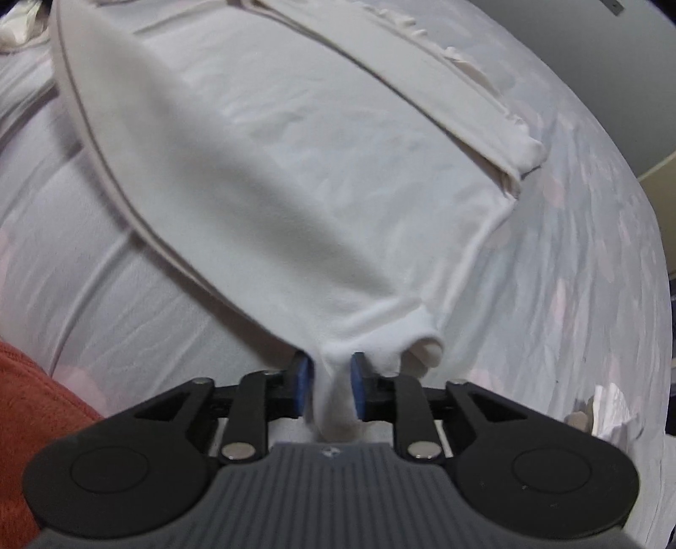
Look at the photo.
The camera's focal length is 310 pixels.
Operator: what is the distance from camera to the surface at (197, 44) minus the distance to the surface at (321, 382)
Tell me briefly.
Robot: The surface at (197, 44) sits 0.092 m further back.
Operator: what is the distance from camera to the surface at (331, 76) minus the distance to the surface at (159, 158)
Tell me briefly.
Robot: The surface at (331, 76) sits 0.120 m further back.
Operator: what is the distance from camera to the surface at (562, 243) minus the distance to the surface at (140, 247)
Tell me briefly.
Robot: The surface at (562, 243) sits 0.135 m further back.
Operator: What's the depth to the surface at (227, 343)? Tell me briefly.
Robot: The surface at (227, 343) sits about 0.168 m away.
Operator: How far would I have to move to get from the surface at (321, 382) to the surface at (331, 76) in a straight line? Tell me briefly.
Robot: roughly 0.280 m
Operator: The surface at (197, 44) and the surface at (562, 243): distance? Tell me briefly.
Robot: They're about 0.466 m apart.
